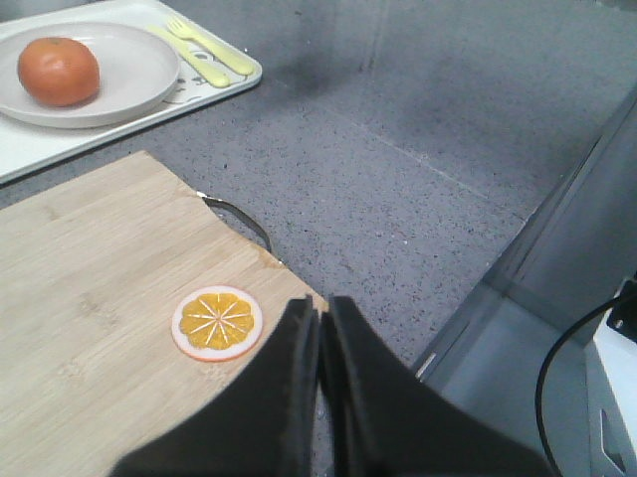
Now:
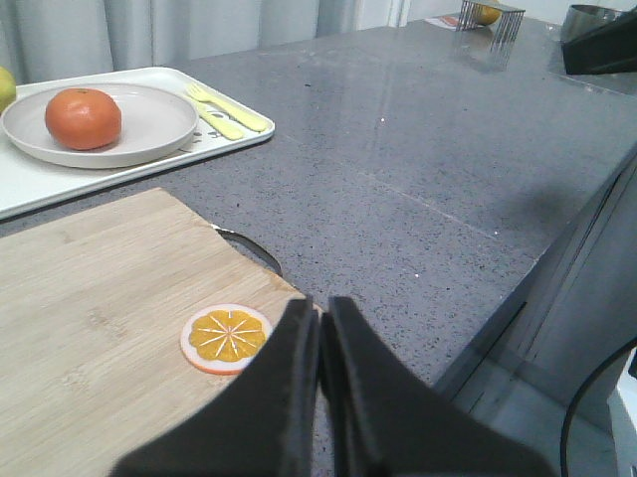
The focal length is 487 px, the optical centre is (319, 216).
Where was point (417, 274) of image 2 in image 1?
[406, 241]
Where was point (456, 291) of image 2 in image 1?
[443, 259]
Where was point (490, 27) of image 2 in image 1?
out of view
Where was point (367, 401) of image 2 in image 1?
on the gripper
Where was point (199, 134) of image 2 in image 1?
[183, 81]
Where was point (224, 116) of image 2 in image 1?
[208, 57]
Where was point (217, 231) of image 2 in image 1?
[204, 200]
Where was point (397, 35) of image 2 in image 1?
out of view
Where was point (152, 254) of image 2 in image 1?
[140, 231]
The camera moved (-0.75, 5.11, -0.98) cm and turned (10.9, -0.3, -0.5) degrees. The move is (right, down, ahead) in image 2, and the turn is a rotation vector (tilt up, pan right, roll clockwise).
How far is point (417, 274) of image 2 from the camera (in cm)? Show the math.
In image 1: (406, 241)
Lens distortion: small
Corrected for the turn = (406, 241) rotated by (-10.9, 0.3, 0.5) degrees = (411, 337)
Parallax in y = 337 - 274 = 63 px
Pixels from centre = 337 - 216 = 121 px
Depth = (focal length · move down - pixels from centre · move ahead) / parallax = (487 · 5.11 - 121 · (-0.98)) / 63 = (2488.57 - (-118.58)) / 63 = 2607.15 / 63 = 41.4 cm
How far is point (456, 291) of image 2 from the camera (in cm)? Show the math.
In image 1: (443, 259)
Lens distortion: small
Corrected for the turn = (443, 259) rotated by (-10.9, 0.3, 0.5) degrees = (449, 356)
Parallax in y = 356 - 291 = 65 px
Pixels from centre = 356 - 216 = 140 px
Depth = (focal length · move down - pixels from centre · move ahead) / parallax = (487 · 5.11 - 140 · (-0.98)) / 65 = (2488.57 - (-137.2)) / 65 = 2625.77 / 65 = 40.4 cm
